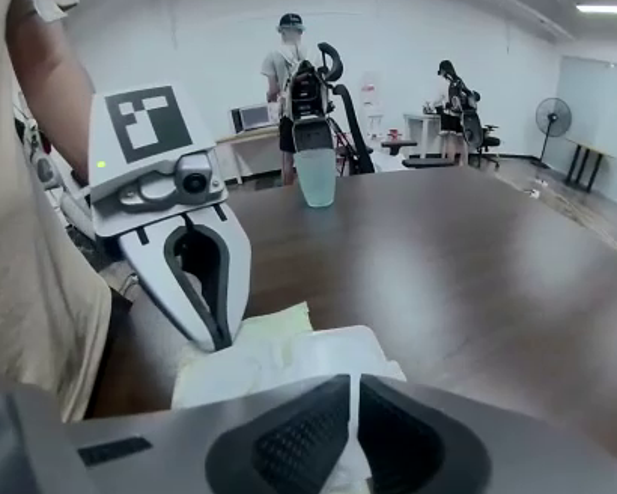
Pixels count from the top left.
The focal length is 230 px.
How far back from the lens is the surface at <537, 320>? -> The surface at <537, 320> sits 6.2 in from the camera.
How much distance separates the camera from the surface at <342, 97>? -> The surface at <342, 97> appears at a camera distance of 35.6 in.
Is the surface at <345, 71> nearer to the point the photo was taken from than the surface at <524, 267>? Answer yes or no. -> No.
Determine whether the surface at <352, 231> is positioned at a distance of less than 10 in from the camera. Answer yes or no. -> No.
